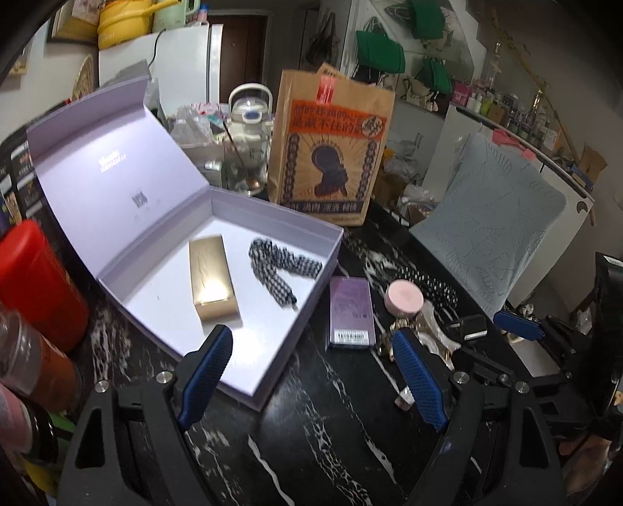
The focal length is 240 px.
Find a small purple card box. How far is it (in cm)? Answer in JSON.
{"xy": [351, 301], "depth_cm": 27.4}
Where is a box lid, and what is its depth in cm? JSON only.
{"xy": [137, 180], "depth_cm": 25.0}
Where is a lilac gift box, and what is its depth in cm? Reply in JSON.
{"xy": [128, 199], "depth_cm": 23.7}
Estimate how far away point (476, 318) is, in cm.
23.5
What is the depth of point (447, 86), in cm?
158.3
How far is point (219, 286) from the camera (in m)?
0.235
